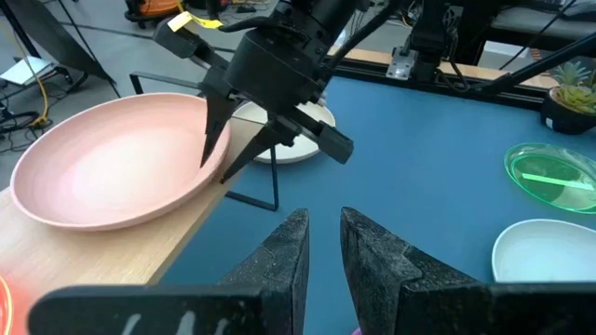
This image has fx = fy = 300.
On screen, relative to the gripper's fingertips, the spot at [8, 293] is lower.
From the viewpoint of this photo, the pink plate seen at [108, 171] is 31 cm away.
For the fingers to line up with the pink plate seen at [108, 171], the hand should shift 21 cm left.
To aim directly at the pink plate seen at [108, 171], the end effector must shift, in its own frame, down.
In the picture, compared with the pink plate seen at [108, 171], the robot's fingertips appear lower.
